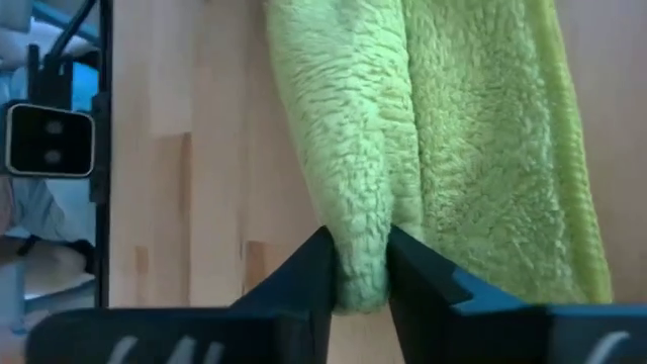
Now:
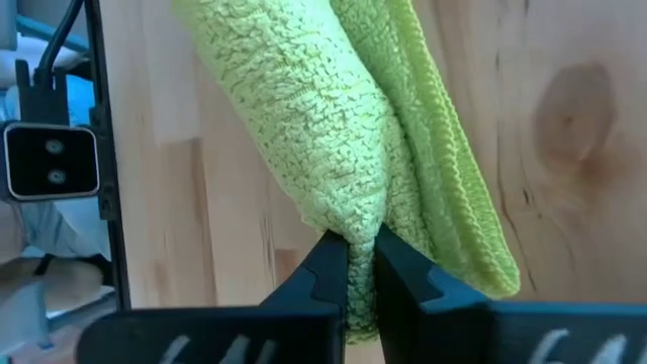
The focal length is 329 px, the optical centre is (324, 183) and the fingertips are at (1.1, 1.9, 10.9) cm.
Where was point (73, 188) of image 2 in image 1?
[67, 169]
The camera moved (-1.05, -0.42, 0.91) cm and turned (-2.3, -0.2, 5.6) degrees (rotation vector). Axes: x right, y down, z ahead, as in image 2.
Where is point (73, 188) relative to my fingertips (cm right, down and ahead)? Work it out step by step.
In image 1: (67, 169)
Lens distortion: small
Without the rotation = (67, 169) rotated by (2.3, 0.2, -5.6) degrees = (68, 181)
Parallax in y = 181 - 188 = -7 px, too small to triangulate
Estimated depth ≈ 20.2 cm
Right of the camera ≈ -15.6 cm
Down from the camera ≈ 0.3 cm
Offset = (right, down, depth) - fingertips = (-15.6, 0.3, 20.2) - (1.1, 1.9, 10.9) = (-16.7, -1.6, 9.3) cm
Would the fingertips close on that exact spot? no
